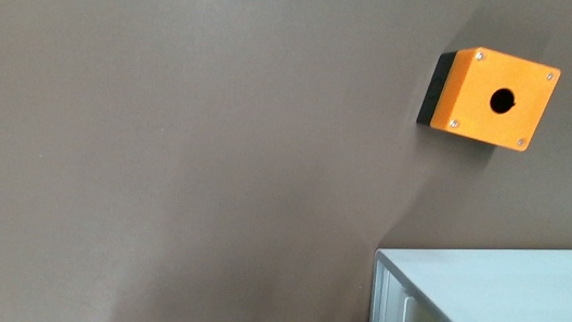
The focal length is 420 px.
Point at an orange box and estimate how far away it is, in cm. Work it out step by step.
Position in the image: (488, 95)
Edge pixels: (476, 139), (501, 52)
Apparent size = √((501 − 476)² + (139 − 52)²) = 91 px
Real size ≈ 7.3 cm
Distance = focal length × real size ÷ apparent size = 420 × 7.3 ÷ 91 = 33.7 cm
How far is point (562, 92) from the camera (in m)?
0.417
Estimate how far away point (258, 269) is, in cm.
47.1
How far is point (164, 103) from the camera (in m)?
0.418
